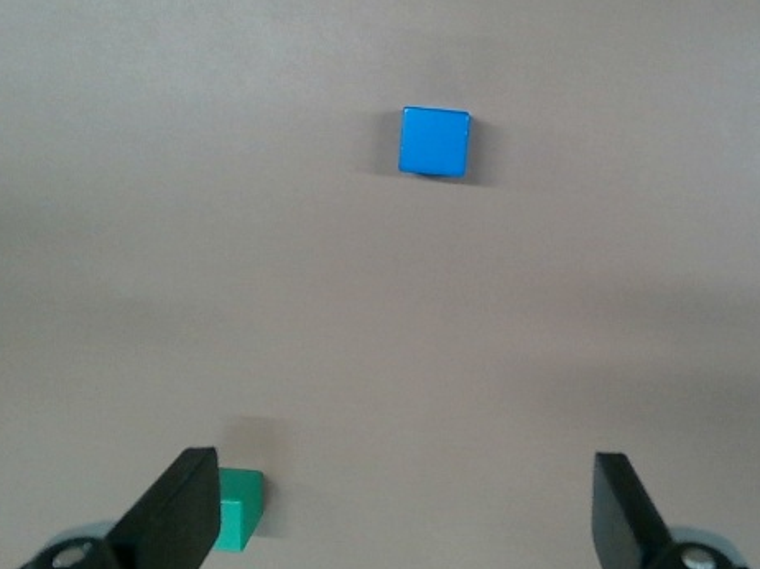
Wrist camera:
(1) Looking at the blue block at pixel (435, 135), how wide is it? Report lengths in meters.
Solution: Roughly 0.050 m.
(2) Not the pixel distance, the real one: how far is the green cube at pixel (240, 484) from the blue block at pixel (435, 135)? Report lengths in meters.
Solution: It comes to 0.352 m.
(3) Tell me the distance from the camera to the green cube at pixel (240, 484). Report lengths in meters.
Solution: About 0.559 m.
